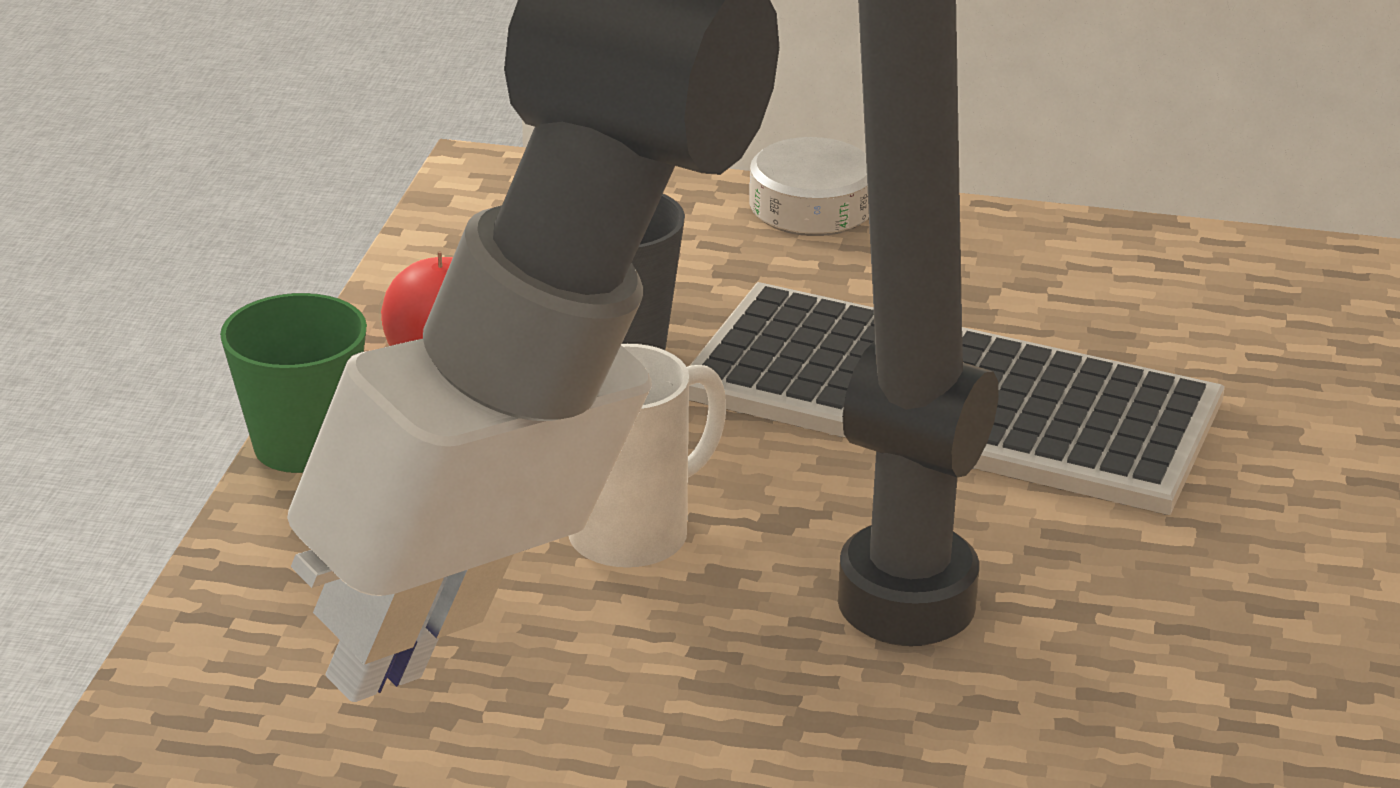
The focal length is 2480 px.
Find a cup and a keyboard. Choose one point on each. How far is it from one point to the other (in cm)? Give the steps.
Cup: at (289, 391), depth ≈ 137.4 cm
Keyboard: at (1039, 412), depth ≈ 144.8 cm
Difference in the image plane ≈ 42.5 cm
Depth difference = 144.8 - 137.4 = 7.4 cm
Distance = √(difference in the image plane² + depth difference²) = √(42.5² + 7.4²) = 43.1 cm
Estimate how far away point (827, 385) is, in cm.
147.2
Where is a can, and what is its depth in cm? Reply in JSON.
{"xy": [810, 186], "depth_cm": 164.2}
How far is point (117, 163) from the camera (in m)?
3.353
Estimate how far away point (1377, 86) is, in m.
1.889
